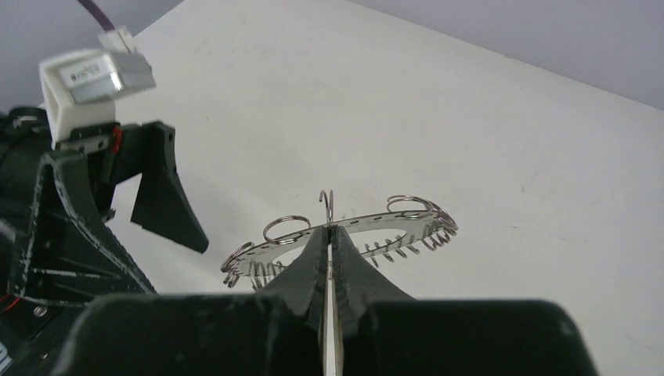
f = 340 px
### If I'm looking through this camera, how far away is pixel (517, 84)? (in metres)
0.63 m

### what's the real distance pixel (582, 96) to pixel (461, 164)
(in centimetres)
29 cm

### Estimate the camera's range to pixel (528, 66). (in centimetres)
65 cm

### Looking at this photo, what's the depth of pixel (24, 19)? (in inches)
24 in

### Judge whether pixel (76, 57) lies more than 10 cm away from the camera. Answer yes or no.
yes

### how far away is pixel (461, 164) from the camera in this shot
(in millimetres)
541 mm

